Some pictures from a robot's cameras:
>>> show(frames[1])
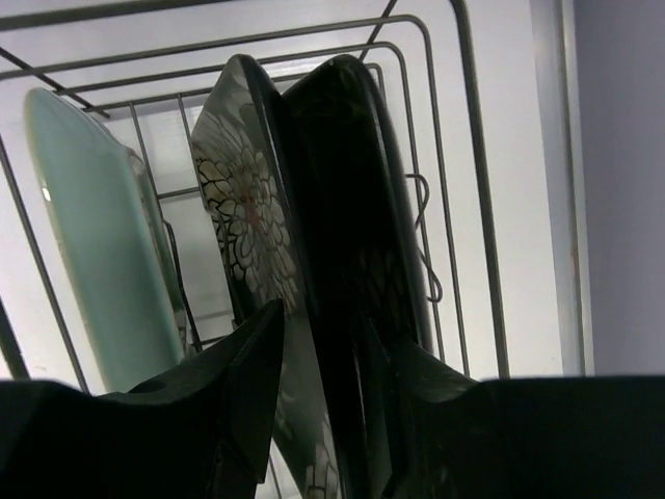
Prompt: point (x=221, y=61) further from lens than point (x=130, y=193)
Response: yep

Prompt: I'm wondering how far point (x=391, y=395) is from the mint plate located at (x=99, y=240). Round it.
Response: 14 centimetres

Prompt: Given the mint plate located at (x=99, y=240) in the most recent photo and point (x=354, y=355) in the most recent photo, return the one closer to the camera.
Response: point (x=354, y=355) in the most recent photo

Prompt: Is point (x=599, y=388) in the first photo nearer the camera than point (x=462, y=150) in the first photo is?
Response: yep

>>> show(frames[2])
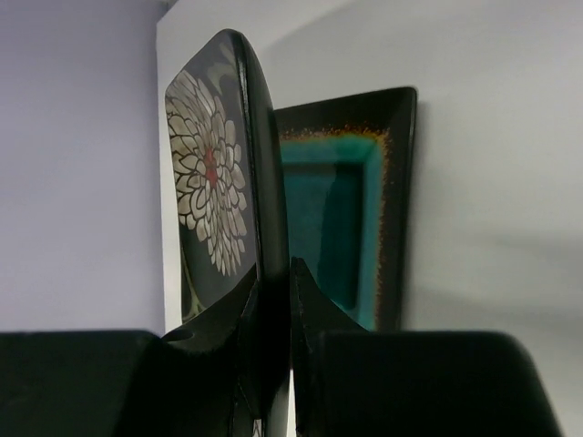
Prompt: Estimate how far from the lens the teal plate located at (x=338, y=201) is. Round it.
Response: 25 centimetres

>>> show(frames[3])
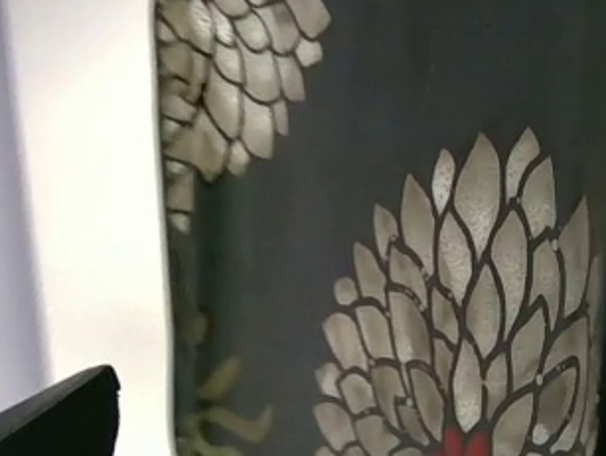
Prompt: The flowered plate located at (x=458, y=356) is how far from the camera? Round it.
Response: 16 centimetres

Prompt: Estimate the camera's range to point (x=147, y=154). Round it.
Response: 36 centimetres

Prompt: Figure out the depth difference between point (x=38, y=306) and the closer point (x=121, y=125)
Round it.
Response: 17 centimetres

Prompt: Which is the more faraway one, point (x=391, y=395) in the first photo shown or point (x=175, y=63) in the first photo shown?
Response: point (x=175, y=63) in the first photo shown

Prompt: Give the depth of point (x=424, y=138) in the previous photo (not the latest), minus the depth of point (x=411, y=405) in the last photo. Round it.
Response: 3 centimetres

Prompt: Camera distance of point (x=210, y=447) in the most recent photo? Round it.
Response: 26 centimetres

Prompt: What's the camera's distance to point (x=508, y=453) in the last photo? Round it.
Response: 15 centimetres

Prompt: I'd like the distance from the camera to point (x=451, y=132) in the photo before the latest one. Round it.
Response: 20 centimetres

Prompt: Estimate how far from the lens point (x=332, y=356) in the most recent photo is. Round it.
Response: 21 centimetres

